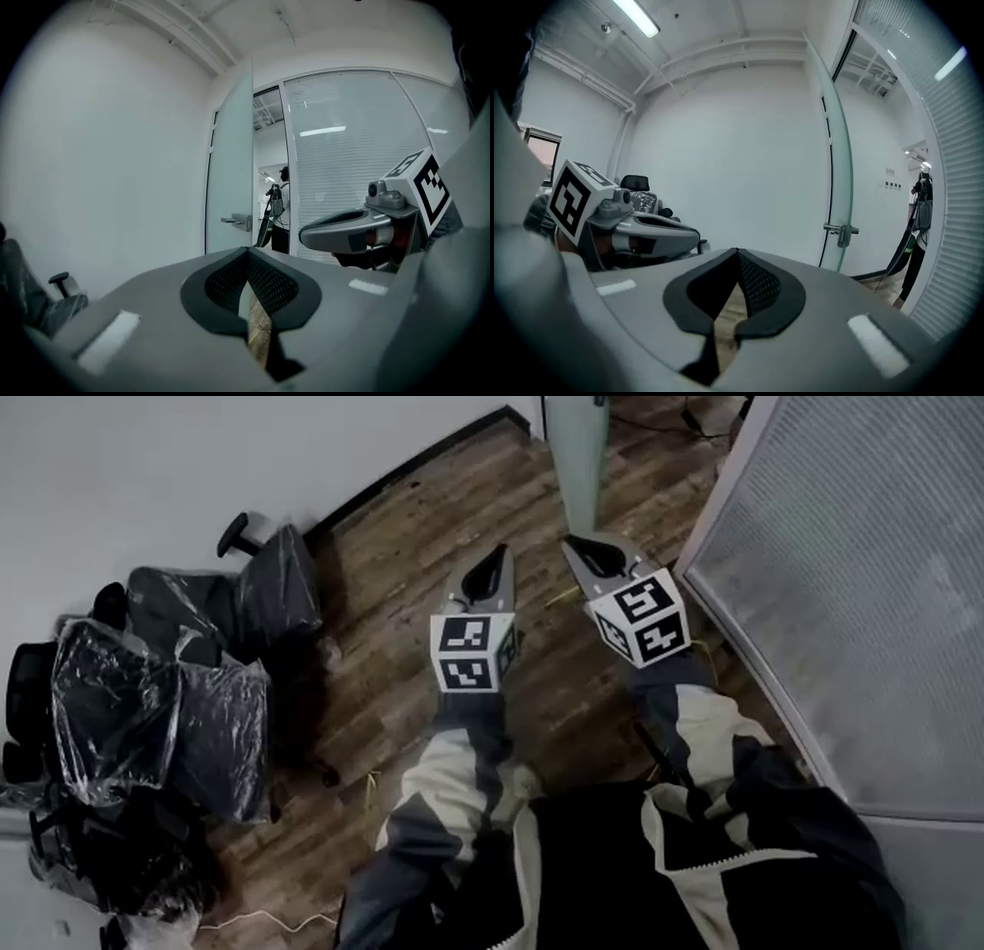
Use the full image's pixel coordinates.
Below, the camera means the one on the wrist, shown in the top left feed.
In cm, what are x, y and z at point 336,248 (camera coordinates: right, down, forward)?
(9.8, 5.8, 10.1)

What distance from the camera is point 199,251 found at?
106.4 cm

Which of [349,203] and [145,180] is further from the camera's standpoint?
[145,180]

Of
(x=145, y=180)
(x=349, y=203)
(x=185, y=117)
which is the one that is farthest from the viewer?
(x=185, y=117)

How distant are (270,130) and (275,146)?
1.571ft

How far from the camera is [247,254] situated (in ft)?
0.332

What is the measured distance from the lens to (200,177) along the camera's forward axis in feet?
3.700

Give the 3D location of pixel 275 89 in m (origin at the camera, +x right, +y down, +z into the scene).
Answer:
(0.283, -1.011, 0.854)

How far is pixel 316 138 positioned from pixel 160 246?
1441mm

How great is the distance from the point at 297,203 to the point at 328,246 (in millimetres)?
640

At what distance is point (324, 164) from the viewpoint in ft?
2.097

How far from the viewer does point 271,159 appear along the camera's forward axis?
7.642 ft

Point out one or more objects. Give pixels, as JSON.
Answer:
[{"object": "tripod", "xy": [277, 206]}, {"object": "door", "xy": [230, 160]}]

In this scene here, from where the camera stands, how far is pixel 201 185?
1.132 m

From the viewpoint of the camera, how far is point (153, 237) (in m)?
0.747

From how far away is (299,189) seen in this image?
0.708 meters

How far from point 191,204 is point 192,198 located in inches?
2.32

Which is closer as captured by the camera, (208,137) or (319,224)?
(319,224)
